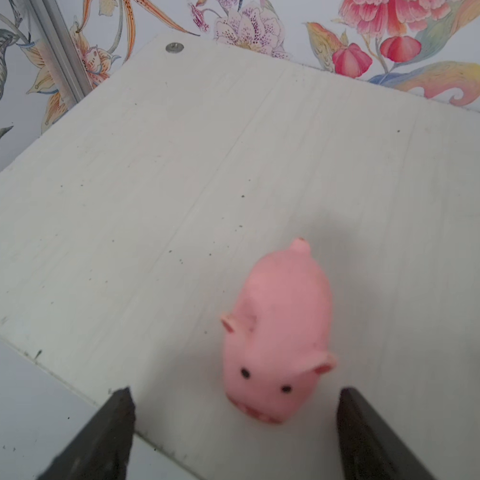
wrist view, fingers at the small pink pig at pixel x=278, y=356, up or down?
Seen from the hand camera, aiming at the small pink pig at pixel x=278, y=356 calls for a shift up.
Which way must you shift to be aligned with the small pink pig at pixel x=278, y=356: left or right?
The side of the gripper that the small pink pig at pixel x=278, y=356 is on is the right.
